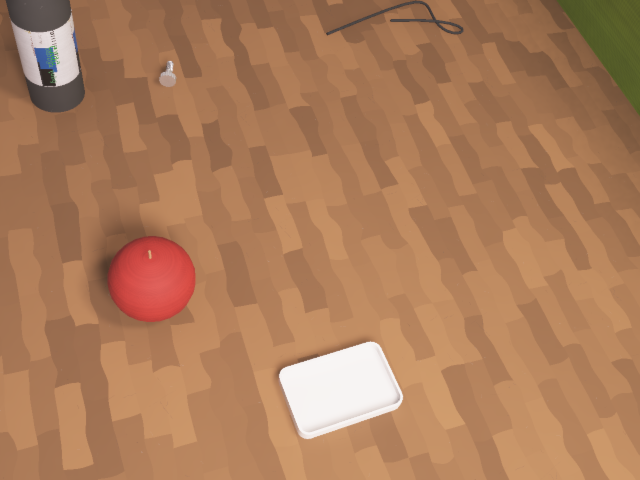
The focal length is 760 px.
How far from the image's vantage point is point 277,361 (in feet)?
2.361

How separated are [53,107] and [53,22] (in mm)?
117

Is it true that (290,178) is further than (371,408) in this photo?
Yes

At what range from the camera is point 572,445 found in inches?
28.01

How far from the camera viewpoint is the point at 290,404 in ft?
2.251

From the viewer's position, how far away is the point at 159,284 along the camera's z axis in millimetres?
673

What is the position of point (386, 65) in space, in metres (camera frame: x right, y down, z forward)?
(0.084, -0.221, 0.966)

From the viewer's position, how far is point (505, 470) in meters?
0.689

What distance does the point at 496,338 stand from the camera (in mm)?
765

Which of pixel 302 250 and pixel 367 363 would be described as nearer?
pixel 367 363

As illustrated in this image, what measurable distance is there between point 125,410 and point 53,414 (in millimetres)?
61

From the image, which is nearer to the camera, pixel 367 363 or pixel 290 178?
pixel 367 363

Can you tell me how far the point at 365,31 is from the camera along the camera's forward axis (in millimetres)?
997

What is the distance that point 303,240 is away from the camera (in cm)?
80.0

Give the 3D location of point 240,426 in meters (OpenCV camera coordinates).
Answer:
(-0.071, 0.166, 0.680)

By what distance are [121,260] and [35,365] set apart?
0.404 feet

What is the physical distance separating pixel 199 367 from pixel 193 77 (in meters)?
0.375

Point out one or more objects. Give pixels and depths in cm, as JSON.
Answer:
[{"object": "tray", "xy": [339, 389], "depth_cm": 70.9}]
